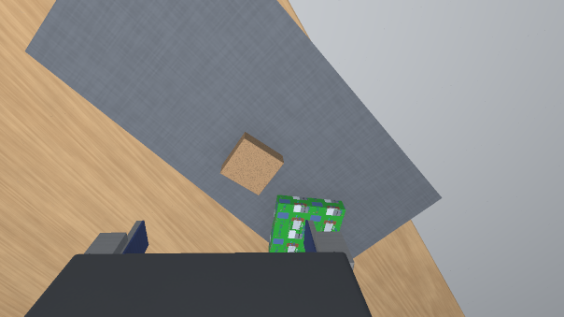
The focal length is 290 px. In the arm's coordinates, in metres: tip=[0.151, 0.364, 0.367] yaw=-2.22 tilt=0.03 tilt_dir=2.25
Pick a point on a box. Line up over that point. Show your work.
Box: at (252, 164)
Where the gripper would land: (245, 101)
Gap right in the image: about 0.012 m
Gap up in the image: about -0.095 m
Image right, in the arm's axes = (cos(yaw), sin(yaw)) = (cos(-2.22), sin(-2.22)) = (-0.605, -0.797)
Image up, in the arm's axes = (-sin(yaw), cos(yaw)) = (0.797, -0.605)
Move = gap right * image right + gap up * image up = 0.012 * (-0.605, -0.797) + (-0.095) * (0.797, -0.605) = (-0.083, 0.048) m
New position = tip + move = (0.151, 0.364) + (-0.083, 0.048) = (0.068, 0.412) m
Distance to move = sqrt((-0.083)^2 + 0.048^2) = 0.096 m
Lined up before the move (within 0.02 m)? 0.096 >= 0.02, so no
